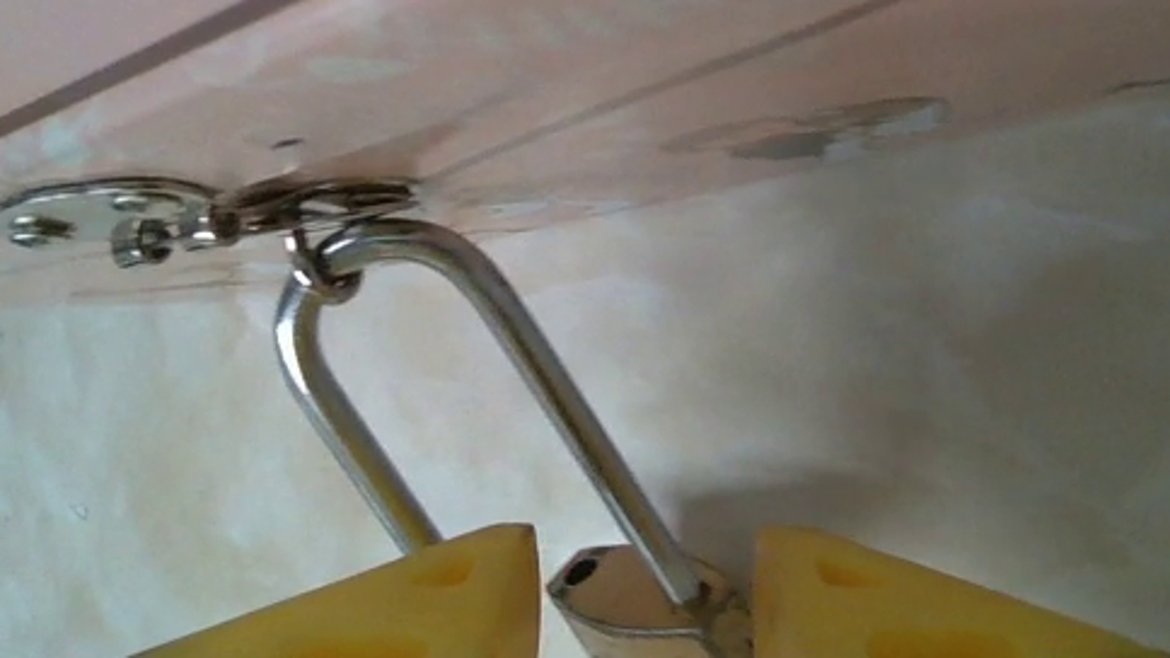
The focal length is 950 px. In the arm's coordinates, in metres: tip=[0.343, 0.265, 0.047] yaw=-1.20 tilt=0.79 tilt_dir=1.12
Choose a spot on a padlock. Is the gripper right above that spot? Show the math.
Padlock: pixel (658, 620)
Spot straight below the gripper: (713, 545)
Error right in the image ~ -0.008 m
Error up in the image ~ -0.010 m
Image right, in the arm's axes = (cos(yaw), sin(yaw)) = (cos(-1.20), sin(-1.20)) = (0.362, -0.932)
Image up, in the arm's axes = (-sin(yaw), cos(yaw)) = (0.932, 0.362)
Move = error right * image right + error up * image up = -0.008 * (0.362, -0.932) + (-0.010) * (0.932, 0.362) = (-0.012, 0.004) m
Target = tip + move = (0.343, 0.265) + (-0.012, 0.004) = (0.331, 0.269) m
Distance to move = sqrt((-0.012)**2 + 0.004**2) = 0.013 m
Lined up (within 0.02 m)? 0.013 < 0.02, so yes
